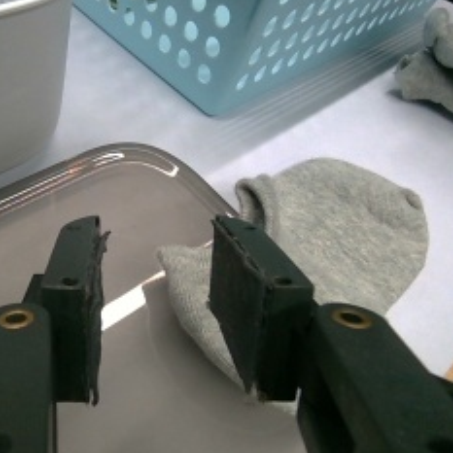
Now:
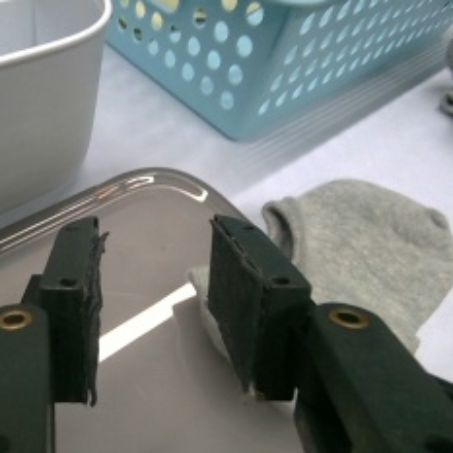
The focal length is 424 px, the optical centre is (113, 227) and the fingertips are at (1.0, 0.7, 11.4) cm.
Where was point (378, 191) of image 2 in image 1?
[353, 170]
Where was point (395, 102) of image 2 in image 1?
[375, 80]
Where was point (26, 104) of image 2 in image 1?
out of view
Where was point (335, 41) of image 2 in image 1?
[316, 14]
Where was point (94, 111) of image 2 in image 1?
[63, 81]
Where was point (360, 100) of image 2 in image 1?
[340, 78]
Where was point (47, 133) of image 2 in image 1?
[13, 101]
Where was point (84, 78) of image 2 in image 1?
[52, 44]
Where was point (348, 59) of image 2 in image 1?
[330, 34]
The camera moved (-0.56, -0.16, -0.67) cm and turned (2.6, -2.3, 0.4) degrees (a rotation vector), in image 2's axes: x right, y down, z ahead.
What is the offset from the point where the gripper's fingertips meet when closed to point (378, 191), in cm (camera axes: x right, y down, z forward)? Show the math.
Same point in image 1: (353, 170)
Lens distortion: small
With the camera's turn undone = (353, 170) rotated by (-2.6, 2.3, -0.4) degrees = (374, 187)
Disparity in x = 374 - 378 = -4 px, too small to triangulate
Depth by eye ≈ 21.4 cm
Right of the camera = (x - centre x) · depth / focal length = (378 - 113) · 21.4 / 424 = 13.4 cm
Down from the camera = (y - centre y) · depth / focal length = (191 - 227) · 21.4 / 424 = -1.8 cm
Offset = (right, down, depth) - fingertips = (13.4, -1.8, 21.4) - (1.0, 0.7, 11.4) = (12.4, -2.5, 10.0) cm
Between the fingers? no
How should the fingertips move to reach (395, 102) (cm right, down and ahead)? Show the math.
Same point in image 1: (375, 80)
Lens distortion: small
With the camera's turn undone = (375, 80) rotated by (-2.6, 2.3, -0.4) degrees = (394, 96)
Disparity in y = 96 - 102 = -6 px, too small to triangulate
Depth by eye ≈ 28.2 cm
Right of the camera ≈ 19.0 cm
Down from the camera ≈ -8.5 cm
Offset = (right, down, depth) - fingertips = (19.0, -8.5, 28.2) - (1.0, 0.7, 11.4) = (18.0, -9.2, 16.8) cm
Between the fingers? no
